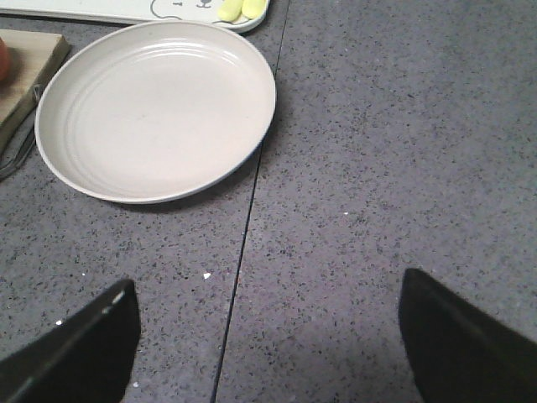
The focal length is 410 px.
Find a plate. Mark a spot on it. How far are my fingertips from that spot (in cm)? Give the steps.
Where the fingertips would meet: at (273, 304), depth ≈ 11.7 cm
Plate: at (154, 109), depth ≈ 36.4 cm
Ahead = object depth − fingertip depth = 36.4 − 11.7 = 24.7 cm
Right of the fingertips ≈ -10.4 cm
Down from the fingertips ≈ -10.5 cm
Total distance = √(ahead² + right² + down²) = √(24.7² + (-10.4)² + (-10.5)²) = 28.8 cm
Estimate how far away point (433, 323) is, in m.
0.095
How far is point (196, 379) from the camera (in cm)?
24.7
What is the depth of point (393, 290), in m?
0.266
